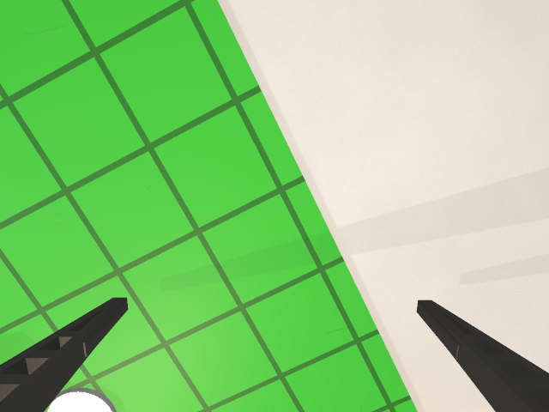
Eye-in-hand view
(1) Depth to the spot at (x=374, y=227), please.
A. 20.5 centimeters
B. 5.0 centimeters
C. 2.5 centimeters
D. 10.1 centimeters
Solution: D. 10.1 centimeters
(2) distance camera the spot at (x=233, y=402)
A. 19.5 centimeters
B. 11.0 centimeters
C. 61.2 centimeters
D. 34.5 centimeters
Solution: B. 11.0 centimeters
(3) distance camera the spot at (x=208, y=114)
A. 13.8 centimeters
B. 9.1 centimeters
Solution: B. 9.1 centimeters
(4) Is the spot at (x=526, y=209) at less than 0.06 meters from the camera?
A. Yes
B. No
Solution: B. No
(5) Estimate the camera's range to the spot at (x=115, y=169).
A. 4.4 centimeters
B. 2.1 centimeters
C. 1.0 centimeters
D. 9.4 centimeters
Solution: D. 9.4 centimeters
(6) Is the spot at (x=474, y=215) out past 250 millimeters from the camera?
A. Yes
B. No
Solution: B. No
